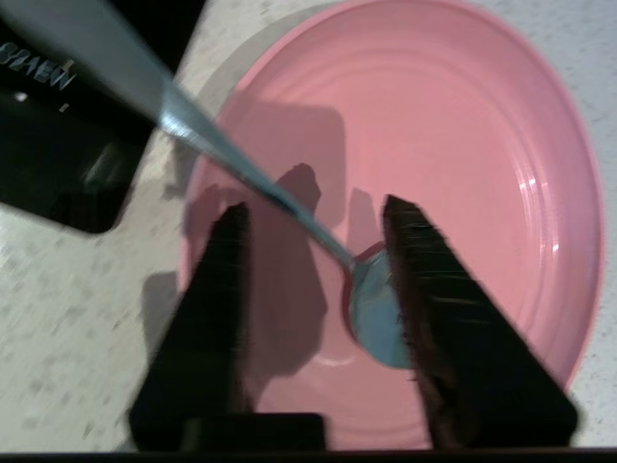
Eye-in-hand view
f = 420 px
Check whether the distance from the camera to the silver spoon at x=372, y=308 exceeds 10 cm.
yes

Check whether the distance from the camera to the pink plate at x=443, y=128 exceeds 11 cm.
yes

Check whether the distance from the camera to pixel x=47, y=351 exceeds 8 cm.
yes

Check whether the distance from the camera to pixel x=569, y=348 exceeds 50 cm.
no

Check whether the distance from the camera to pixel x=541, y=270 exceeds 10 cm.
yes

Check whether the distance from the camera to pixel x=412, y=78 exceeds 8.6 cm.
yes

